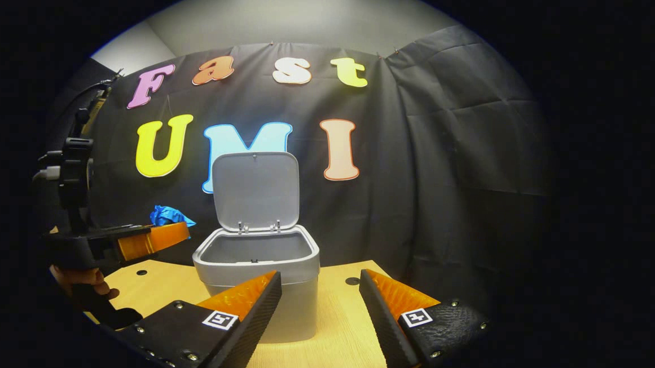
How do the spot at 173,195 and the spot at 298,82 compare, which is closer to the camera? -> spot at 173,195
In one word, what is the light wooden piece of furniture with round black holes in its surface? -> Table
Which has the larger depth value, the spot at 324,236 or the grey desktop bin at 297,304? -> spot at 324,236
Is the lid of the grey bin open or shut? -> The lid of the bin is open.
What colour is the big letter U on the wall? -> The letter U is yellow.
